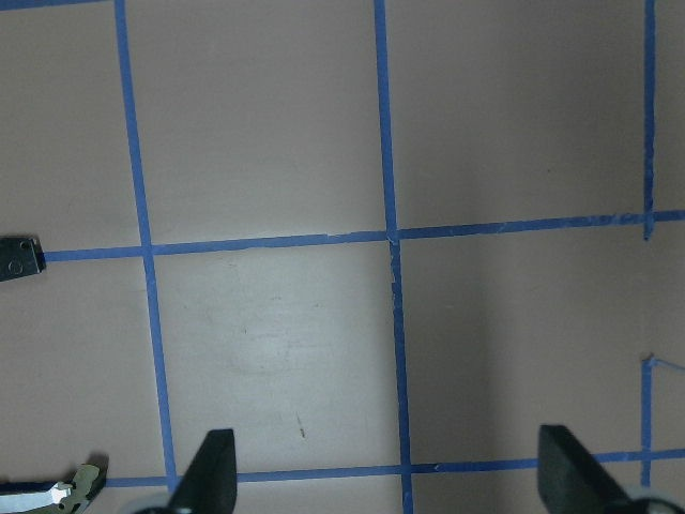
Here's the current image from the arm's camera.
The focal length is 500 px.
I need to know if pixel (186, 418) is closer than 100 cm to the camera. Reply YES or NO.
YES
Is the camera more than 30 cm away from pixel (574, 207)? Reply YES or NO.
YES
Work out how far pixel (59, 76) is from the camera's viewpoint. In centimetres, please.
about 46.7 cm
